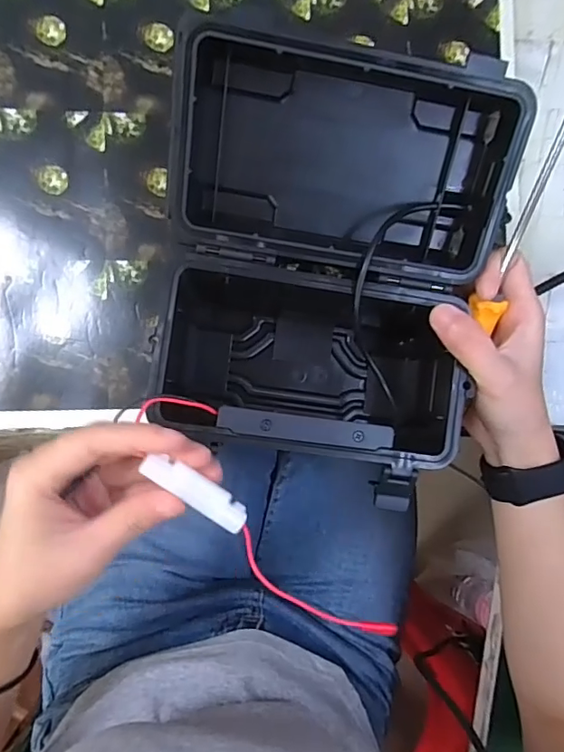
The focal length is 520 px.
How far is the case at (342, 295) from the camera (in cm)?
30.6
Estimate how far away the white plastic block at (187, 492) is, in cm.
24.9
